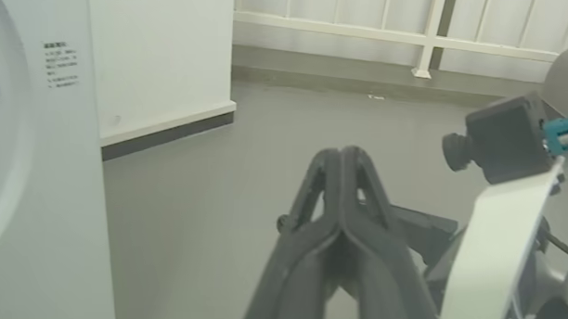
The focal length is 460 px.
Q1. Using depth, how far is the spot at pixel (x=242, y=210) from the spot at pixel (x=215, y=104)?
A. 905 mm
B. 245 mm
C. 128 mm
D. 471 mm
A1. D. 471 mm

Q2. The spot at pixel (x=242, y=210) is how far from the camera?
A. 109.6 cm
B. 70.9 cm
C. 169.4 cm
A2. A. 109.6 cm

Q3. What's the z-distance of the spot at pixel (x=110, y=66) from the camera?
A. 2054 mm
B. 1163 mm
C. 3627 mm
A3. B. 1163 mm

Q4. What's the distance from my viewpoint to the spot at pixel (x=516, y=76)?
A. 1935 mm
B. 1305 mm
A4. A. 1935 mm

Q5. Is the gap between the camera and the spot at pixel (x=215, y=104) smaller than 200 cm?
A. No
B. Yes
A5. B. Yes

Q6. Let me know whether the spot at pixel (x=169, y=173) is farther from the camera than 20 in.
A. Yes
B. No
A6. A. Yes

